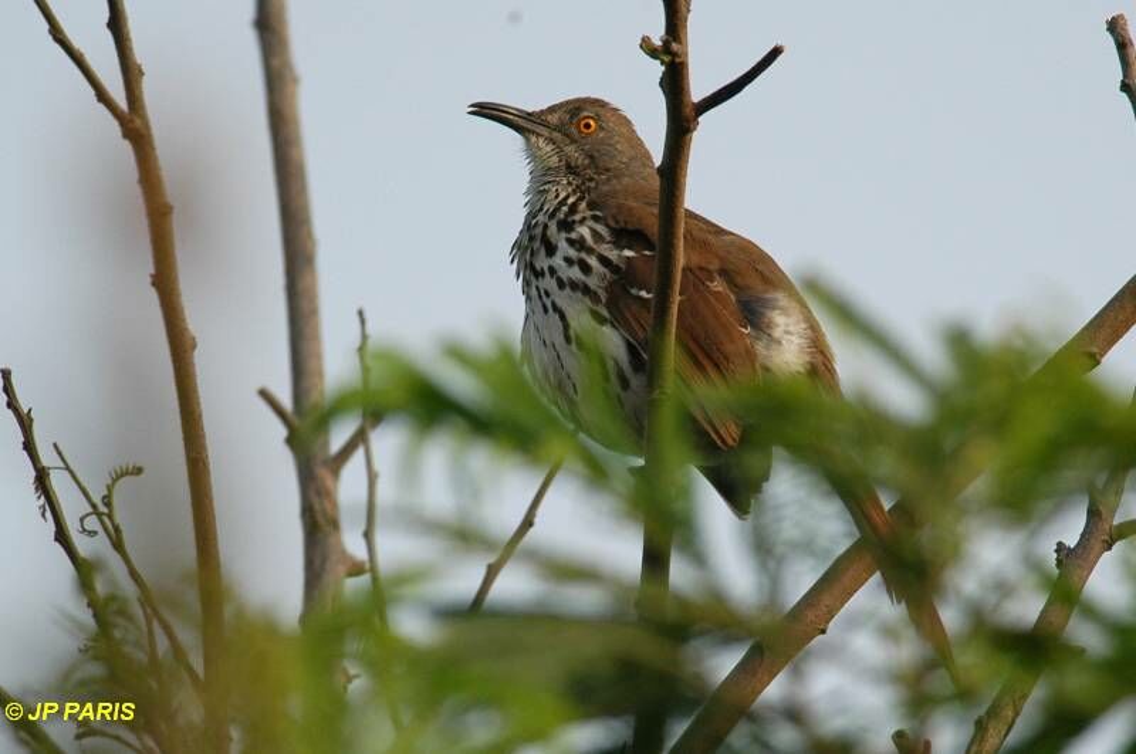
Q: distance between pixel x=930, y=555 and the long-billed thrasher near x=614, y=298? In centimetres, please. Estimated: 37.9 centimeters.
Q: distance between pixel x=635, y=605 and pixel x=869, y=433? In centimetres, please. Estimated: 4.9 centimeters.
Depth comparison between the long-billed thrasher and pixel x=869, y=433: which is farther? It would be the long-billed thrasher.
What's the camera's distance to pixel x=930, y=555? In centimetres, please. The depth is 38.5 centimeters.
